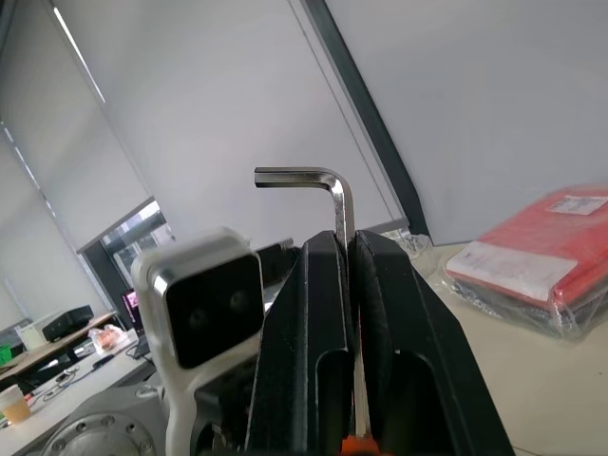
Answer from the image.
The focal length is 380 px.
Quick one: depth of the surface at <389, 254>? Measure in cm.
~7.9 centimetres
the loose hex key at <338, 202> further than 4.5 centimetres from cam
yes
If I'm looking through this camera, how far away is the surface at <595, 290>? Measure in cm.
~33.1 centimetres
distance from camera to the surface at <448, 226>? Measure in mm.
~869 millimetres
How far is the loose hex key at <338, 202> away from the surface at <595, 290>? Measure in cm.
~34.8 centimetres
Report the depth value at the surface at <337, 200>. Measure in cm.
~9.9 centimetres
